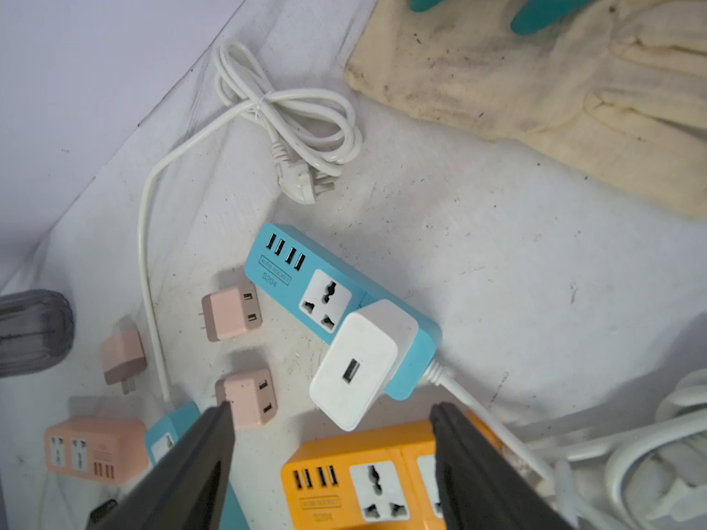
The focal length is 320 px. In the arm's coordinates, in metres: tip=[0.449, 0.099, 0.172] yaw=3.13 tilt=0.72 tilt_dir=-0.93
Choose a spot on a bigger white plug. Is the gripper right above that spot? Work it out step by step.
Bigger white plug: at (378, 332)
Where the gripper would land: (395, 364)
Error right in the image: about -0.009 m
Error up in the image: about 0.015 m
Image right, in the arm's axes = (cos(yaw), sin(yaw)) = (cos(3.13), sin(3.13)) = (-1.000, 0.012)
Image up, in the arm's axes = (-sin(yaw), cos(yaw)) = (-0.012, -1.000)
Move = error right * image right + error up * image up = -0.009 * (-1.000, 0.012) + 0.015 * (-0.012, -1.000) = (0.009, -0.015) m
New position = tip + move = (0.449, 0.099) + (0.009, -0.015) = (0.458, 0.084) m
Length of the move = sqrt(0.009^2 + (-0.015)^2) = 0.017 m
Lined up (within 0.02 m)? 0.017 < 0.02, so yes
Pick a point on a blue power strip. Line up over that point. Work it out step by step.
Blue power strip: at (293, 269)
Where the gripper would land: (395, 364)
Error right in the image: about -0.096 m
Error up in the image: about 0.045 m
Image right, in the arm's axes = (cos(yaw), sin(yaw)) = (cos(3.13), sin(3.13)) = (-1.000, 0.012)
Image up, in the arm's axes = (-sin(yaw), cos(yaw)) = (-0.012, -1.000)
Move = error right * image right + error up * image up = -0.096 * (-1.000, 0.012) + 0.045 * (-0.012, -1.000) = (0.095, -0.046) m
New position = tip + move = (0.449, 0.099) + (0.095, -0.046) = (0.544, 0.053) m
Length of the move = sqrt(0.095^2 + (-0.046)^2) = 0.106 m
Lined up before moving (within 0.02 m)? 0.106 >= 0.02, so no
